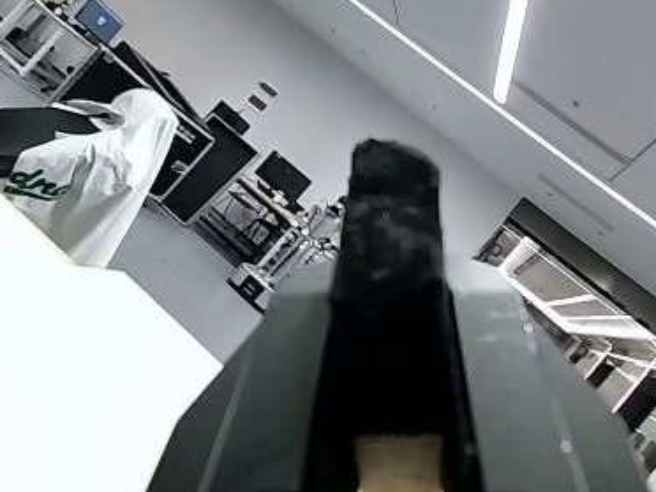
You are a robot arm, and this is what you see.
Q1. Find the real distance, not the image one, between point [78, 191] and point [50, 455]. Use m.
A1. About 1.07 m.

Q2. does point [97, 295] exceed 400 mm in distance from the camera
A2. Yes.

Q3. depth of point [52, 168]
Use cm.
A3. About 138 cm.

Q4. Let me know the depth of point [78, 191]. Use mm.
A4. About 1397 mm.

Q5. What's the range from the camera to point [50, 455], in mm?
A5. About 451 mm.

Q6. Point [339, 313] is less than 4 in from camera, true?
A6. Yes.

